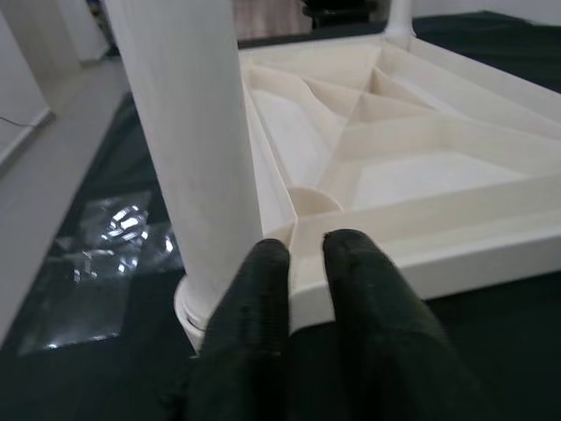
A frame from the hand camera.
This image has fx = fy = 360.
The point at (x=142, y=326) nearer to the lens than the point at (x=67, y=218)? Answer yes or no.
=> Yes
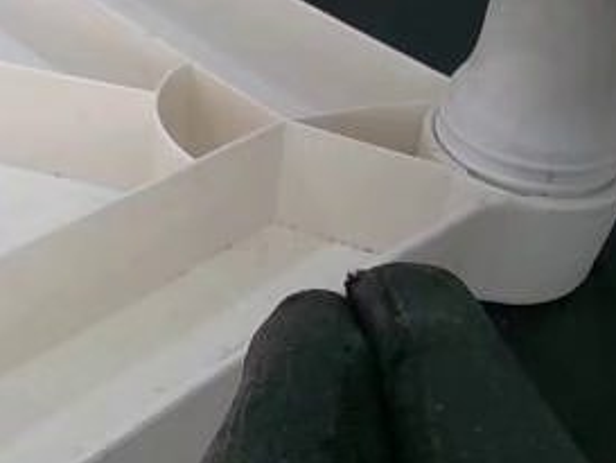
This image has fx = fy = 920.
The point at (x=147, y=46) nearer to the lens than the point at (x=499, y=443)? Answer yes or no.
=> No
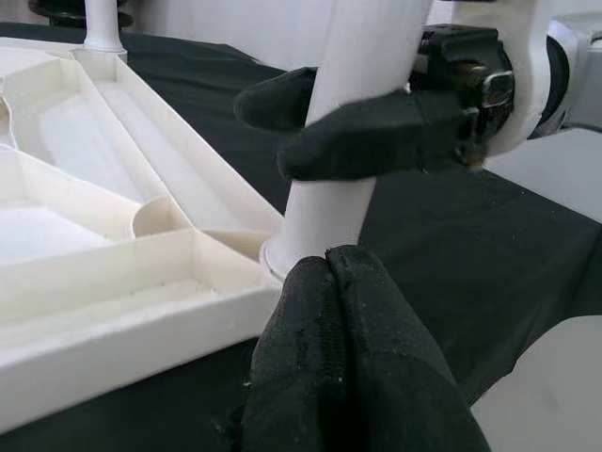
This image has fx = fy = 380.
The point at (x=346, y=48) nearer to the lens than the point at (x=51, y=79)? Answer yes or no.
=> Yes
